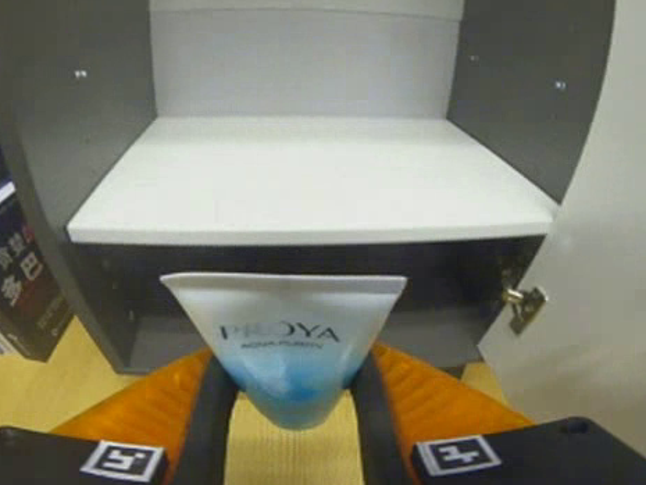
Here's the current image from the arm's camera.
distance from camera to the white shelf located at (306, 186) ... 36.9 centimeters
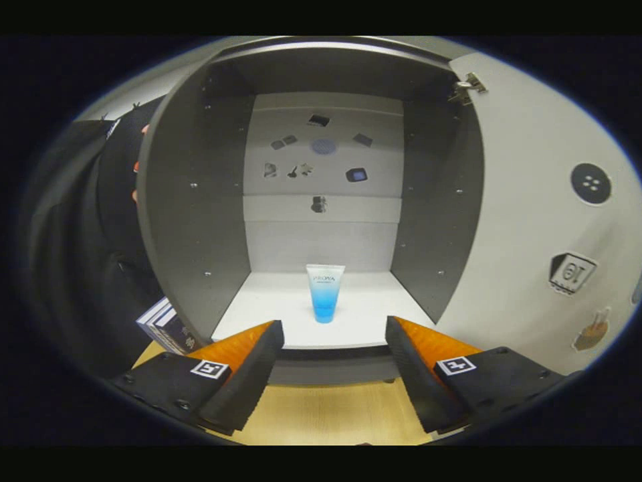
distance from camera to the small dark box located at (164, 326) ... 35.3 centimeters
